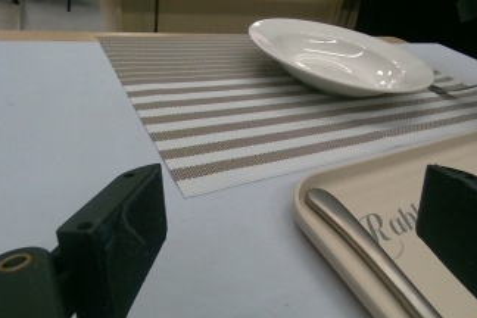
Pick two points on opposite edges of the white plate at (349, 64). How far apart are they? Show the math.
Physical size ≈ 18.9 cm
Edge pixels: (252, 39), (431, 84)
Size in pixels = sqrt((431 - 252)^2 + (84 - 39)^2) = 185 px
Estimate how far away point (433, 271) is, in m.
0.174
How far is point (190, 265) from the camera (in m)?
0.155
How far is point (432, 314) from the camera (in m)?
0.146
